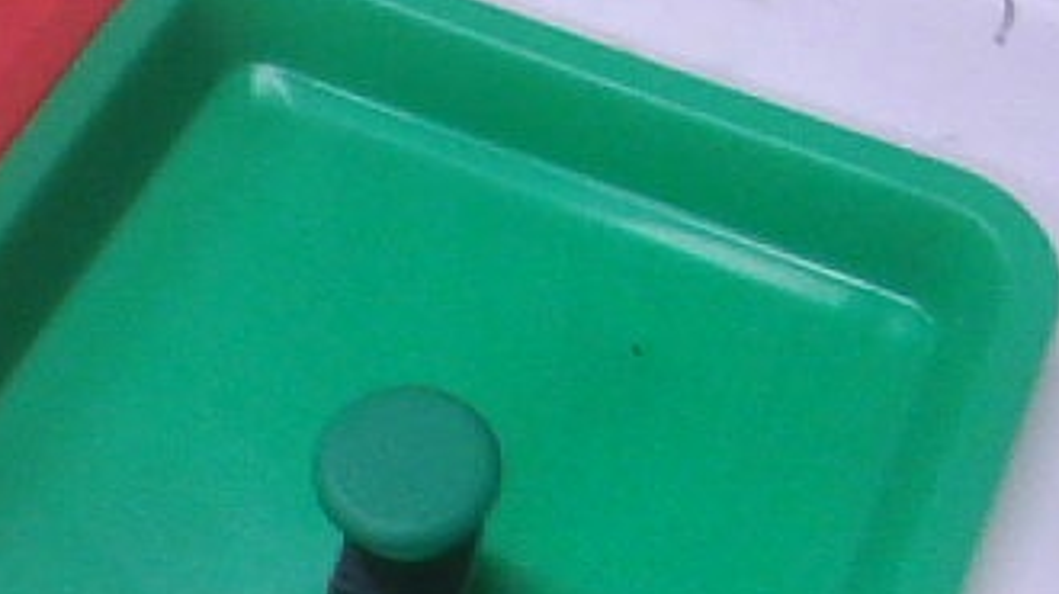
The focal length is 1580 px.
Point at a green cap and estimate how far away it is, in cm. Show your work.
Location: (409, 460)
Edges: (316, 473), (499, 473)
Apparent size = 499 - 316 = 183 px
Actual size ≈ 3.6 cm
Depth = focal length * actual size / apparent size = 1580 * 3.6 / 183 = 31.1 cm
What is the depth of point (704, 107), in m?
0.413
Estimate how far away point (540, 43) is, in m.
0.423
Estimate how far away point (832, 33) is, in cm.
46.7
